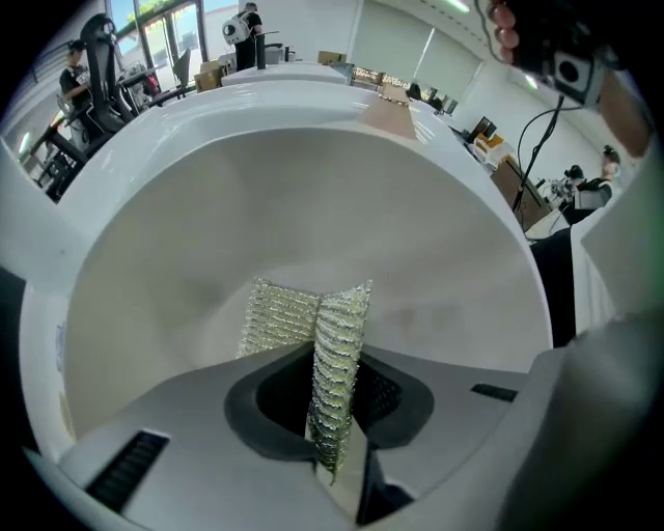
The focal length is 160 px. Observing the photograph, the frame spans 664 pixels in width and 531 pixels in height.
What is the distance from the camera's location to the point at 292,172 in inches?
4.09

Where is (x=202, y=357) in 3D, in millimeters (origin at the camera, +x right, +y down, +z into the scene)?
(-103, 76, 98)

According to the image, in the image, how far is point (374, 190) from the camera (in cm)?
11.2

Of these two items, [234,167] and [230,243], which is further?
[230,243]

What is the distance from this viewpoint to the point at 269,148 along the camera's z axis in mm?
90

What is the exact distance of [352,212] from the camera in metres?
0.119

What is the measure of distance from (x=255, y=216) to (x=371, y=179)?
0.094 meters

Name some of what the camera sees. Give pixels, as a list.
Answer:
- folded silvery mesh scrubber [275,317]

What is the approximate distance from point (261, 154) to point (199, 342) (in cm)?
15.7

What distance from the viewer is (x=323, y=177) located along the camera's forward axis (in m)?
0.108

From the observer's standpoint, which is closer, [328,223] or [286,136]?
[286,136]

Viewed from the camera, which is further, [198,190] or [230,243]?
[230,243]

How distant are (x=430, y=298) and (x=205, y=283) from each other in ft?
0.620

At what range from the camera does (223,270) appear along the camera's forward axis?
11.4cm

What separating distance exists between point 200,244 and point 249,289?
0.177ft

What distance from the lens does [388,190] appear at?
0.365 feet

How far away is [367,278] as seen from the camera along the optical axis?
0.125 meters

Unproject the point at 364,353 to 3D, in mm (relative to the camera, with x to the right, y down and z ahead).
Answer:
(21, 49, 80)
